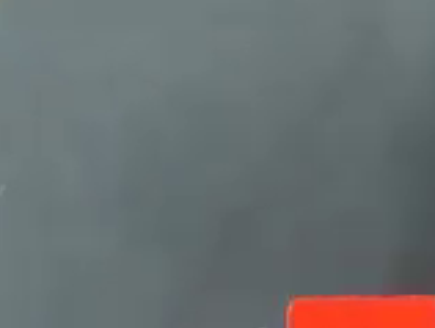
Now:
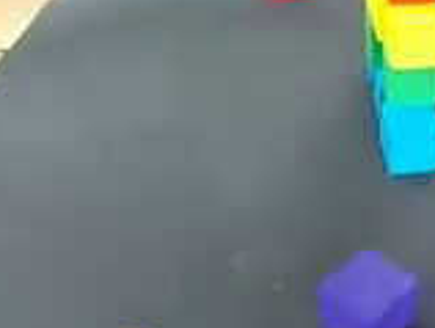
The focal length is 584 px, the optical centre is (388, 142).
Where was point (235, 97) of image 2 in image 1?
[323, 17]
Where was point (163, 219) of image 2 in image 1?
[177, 225]
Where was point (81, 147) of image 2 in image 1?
[91, 76]
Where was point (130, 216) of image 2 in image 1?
[131, 210]
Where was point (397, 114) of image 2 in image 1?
out of view
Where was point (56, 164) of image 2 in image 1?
[55, 99]
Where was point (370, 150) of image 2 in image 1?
out of view
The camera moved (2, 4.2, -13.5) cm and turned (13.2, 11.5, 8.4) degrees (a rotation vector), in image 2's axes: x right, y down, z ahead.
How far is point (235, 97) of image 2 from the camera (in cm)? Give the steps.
Same point in image 1: (323, 17)
Lens distortion: too large to triangulate
Depth ≈ 38.4 cm
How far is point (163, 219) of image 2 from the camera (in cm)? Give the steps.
Same point in image 1: (177, 225)
Lens distortion: too large to triangulate
Depth ≈ 29.6 cm
